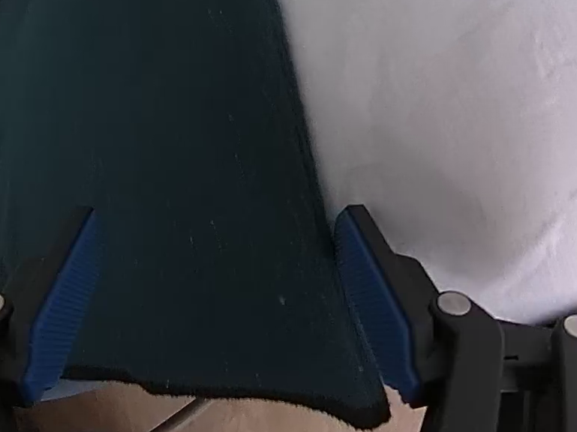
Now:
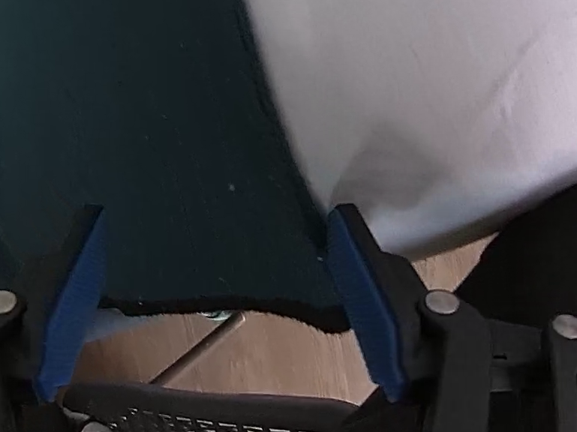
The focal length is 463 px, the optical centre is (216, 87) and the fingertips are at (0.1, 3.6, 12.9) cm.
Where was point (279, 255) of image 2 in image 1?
[323, 361]
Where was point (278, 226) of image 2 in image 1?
[324, 335]
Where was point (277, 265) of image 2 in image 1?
[320, 370]
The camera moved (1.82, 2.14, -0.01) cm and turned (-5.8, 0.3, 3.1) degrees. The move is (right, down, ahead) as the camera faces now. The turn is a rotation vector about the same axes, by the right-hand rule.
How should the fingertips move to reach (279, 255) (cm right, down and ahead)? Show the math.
Match in image 1: (323, 361)
Lens distortion: too large to triangulate
Estimated depth ≈ 13.8 cm
Right of the camera ≈ 2.0 cm
Down from the camera ≈ 5.3 cm
Offset = (right, down, depth) − fingertips = (2.0, 5.3, 13.8) − (0.1, 3.6, 12.9) = (1.9, 1.7, 0.9) cm
Would the fingertips close on that exact spot? no
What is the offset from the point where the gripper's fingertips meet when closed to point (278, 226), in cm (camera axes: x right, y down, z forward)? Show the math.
Match in image 1: (324, 335)
Lens distortion: too large to triangulate
Estimated depth ≈ 13.8 cm
Right of the camera ≈ 1.9 cm
Down from the camera ≈ 4.3 cm
Offset = (right, down, depth) − fingertips = (1.9, 4.3, 13.8) − (0.1, 3.6, 12.9) = (1.8, 0.7, 0.9) cm
Would the fingertips close on that exact spot? maybe
